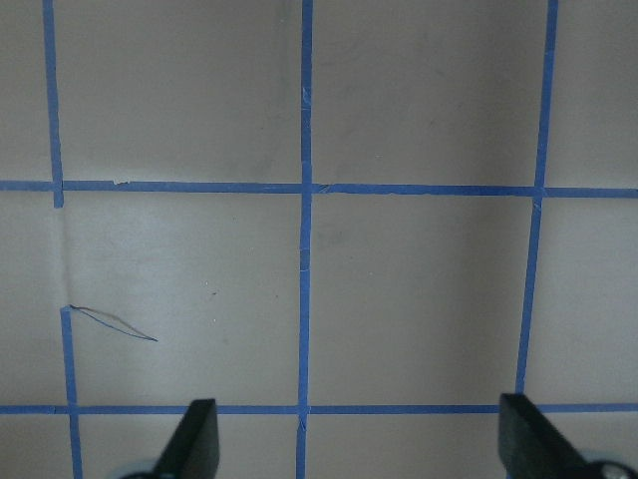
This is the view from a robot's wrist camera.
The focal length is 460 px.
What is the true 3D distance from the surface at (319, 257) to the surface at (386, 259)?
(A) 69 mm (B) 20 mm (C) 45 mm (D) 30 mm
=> A
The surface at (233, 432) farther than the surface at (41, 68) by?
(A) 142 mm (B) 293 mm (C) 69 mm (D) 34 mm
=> C
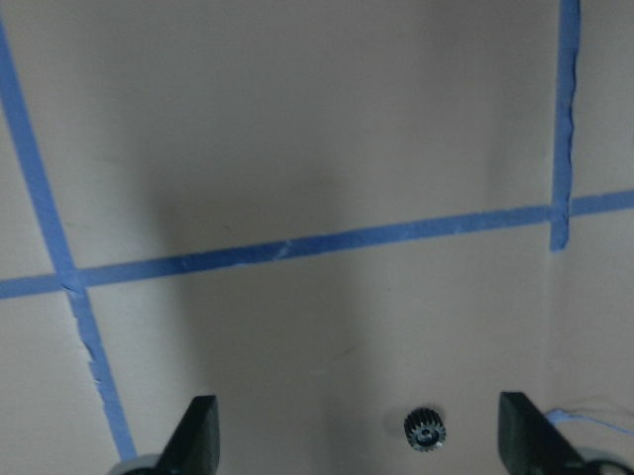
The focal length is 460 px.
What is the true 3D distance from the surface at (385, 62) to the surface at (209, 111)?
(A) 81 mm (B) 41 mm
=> A
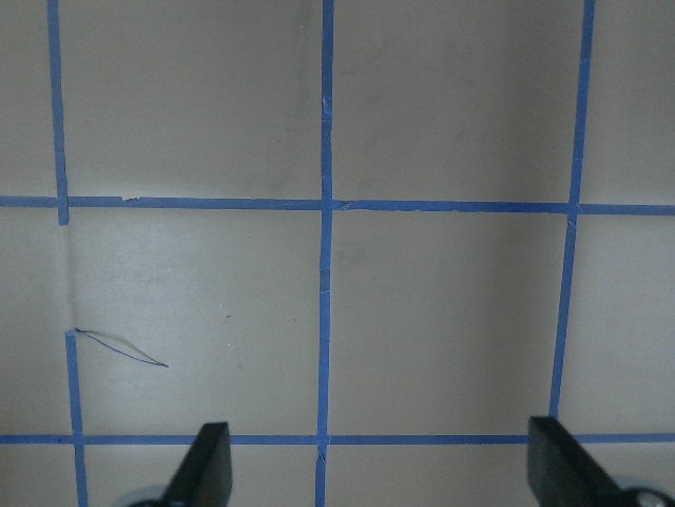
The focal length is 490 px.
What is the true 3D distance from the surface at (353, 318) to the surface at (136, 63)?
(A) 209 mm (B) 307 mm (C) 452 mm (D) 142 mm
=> B
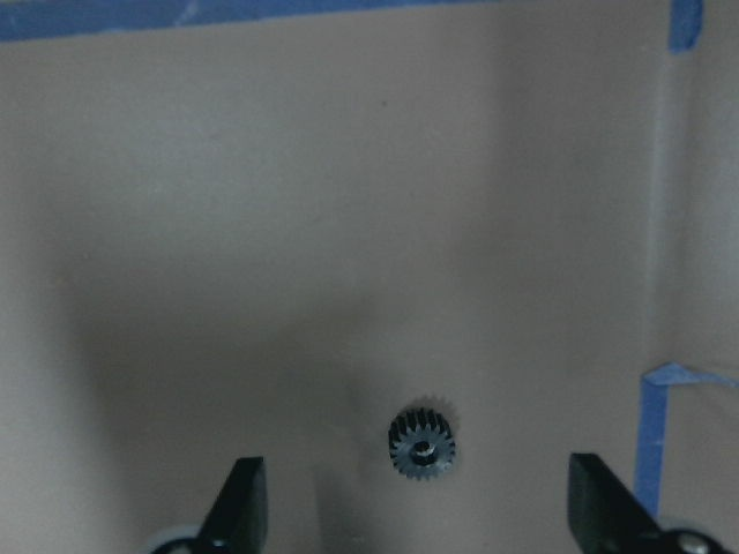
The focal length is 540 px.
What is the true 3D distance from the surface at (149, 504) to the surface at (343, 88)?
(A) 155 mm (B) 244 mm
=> A
